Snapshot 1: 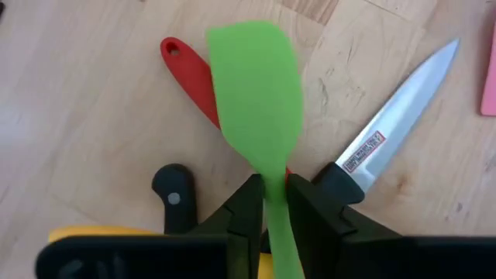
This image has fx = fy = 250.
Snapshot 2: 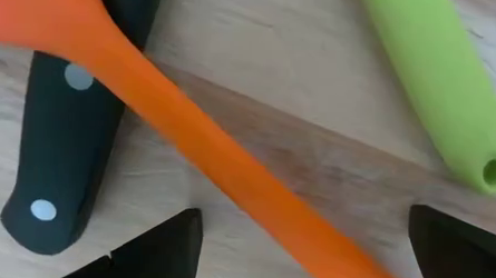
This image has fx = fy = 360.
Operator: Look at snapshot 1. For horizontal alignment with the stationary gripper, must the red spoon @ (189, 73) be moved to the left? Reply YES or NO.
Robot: NO
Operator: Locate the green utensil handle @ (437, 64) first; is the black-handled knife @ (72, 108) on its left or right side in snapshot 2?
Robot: left
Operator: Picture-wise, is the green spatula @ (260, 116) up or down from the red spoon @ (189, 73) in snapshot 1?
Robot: down
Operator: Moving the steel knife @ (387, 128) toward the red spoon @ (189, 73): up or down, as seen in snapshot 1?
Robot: up
